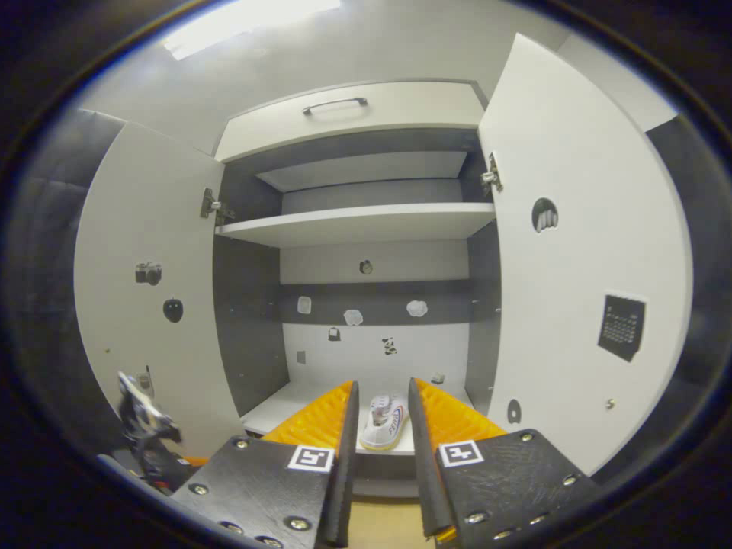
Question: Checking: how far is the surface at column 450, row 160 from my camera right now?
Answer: about 47.5 cm

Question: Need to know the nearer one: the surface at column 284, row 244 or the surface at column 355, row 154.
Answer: the surface at column 355, row 154

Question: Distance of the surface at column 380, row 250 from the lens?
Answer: about 65.1 cm

